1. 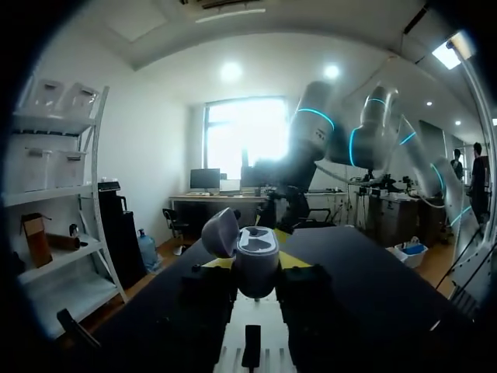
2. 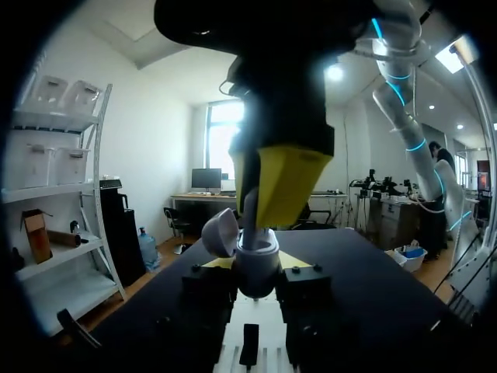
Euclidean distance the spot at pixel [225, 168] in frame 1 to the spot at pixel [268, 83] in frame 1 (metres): 1.7
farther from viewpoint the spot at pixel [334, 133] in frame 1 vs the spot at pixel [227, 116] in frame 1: spot at pixel [227, 116] in frame 1
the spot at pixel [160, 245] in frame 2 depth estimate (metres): 2.0
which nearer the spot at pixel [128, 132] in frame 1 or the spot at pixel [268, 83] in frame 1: spot at pixel [128, 132] in frame 1
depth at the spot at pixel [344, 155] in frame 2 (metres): 2.5
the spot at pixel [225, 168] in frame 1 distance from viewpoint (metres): 2.9
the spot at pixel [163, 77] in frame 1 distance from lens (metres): 1.7
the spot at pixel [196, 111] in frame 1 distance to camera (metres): 2.8
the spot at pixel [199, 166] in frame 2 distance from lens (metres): 2.9
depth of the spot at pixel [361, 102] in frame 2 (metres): 2.2
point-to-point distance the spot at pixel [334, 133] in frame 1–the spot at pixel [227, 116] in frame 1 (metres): 2.8
